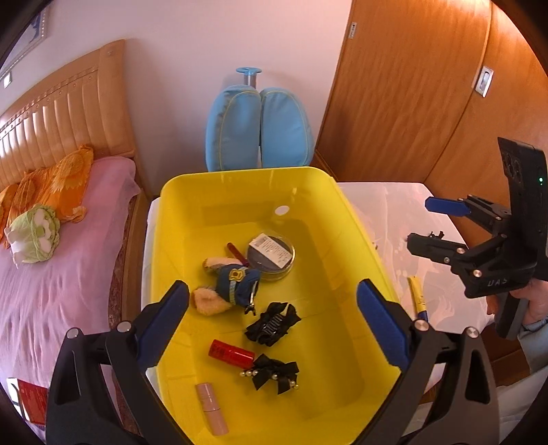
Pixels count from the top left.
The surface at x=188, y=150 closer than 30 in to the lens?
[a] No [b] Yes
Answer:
a
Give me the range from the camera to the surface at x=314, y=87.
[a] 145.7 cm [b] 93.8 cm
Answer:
b
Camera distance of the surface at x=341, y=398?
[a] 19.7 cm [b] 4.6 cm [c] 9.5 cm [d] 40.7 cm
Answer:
a
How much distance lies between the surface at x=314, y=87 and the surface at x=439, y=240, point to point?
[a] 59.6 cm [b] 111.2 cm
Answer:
b
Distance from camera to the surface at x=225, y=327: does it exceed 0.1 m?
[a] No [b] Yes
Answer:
b
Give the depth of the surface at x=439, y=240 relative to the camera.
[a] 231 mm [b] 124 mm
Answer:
b
